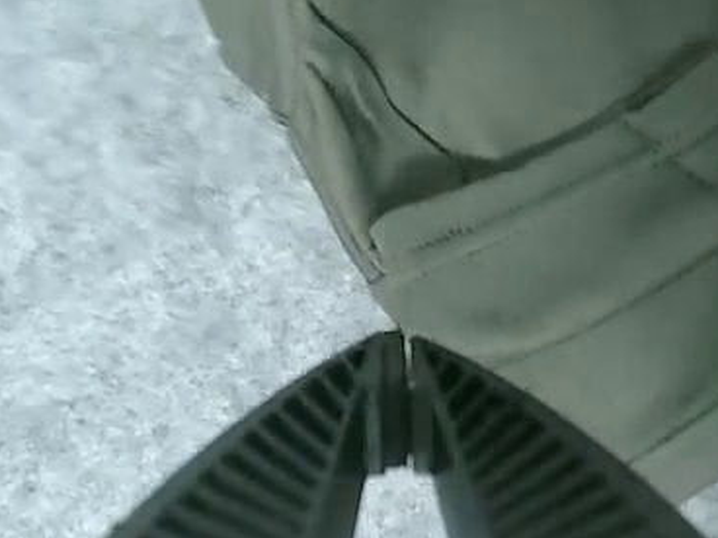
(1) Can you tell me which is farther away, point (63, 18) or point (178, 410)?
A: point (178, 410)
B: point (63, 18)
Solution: A
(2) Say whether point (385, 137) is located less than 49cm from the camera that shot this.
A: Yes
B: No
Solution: A
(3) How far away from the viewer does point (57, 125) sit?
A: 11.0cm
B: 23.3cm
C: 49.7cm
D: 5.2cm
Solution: B
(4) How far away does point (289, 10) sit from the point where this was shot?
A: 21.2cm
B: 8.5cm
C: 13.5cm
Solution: A
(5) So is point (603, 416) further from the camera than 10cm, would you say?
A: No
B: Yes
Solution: B
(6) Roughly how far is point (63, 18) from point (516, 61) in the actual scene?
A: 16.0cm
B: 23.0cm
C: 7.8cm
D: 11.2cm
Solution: D
